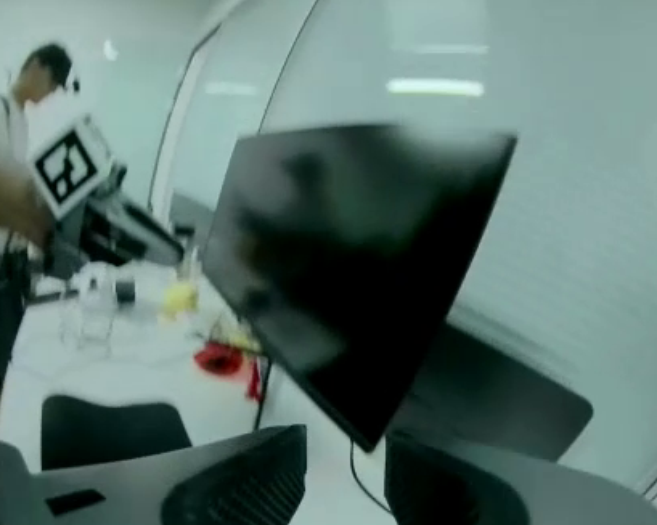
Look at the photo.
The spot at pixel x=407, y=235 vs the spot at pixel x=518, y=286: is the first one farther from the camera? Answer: No
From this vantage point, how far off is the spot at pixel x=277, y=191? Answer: 42.2cm or so.
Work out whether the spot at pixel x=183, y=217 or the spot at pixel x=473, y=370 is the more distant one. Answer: The spot at pixel x=183, y=217.
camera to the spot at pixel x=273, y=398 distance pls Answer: 41.4cm from the camera.
